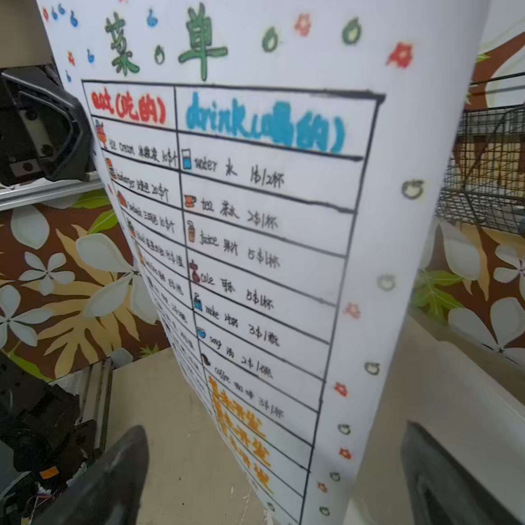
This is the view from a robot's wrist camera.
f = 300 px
[request] In the approach direction, what's the distance between the fingertips and the DIM SUM INN menu at 272,115? A rough figure will do.
[reply] In the pointing direction, the distance still to close between the jaws and the DIM SUM INN menu at 272,115 is 30 mm.
[request] what correction lines the end effector up with the DIM SUM INN menu at 272,115? horizontal and vertical
A rough figure will do.
[reply] For the TCP to aim directly at the DIM SUM INN menu at 272,115, the required in-plane correction is 1 mm left and 85 mm up.
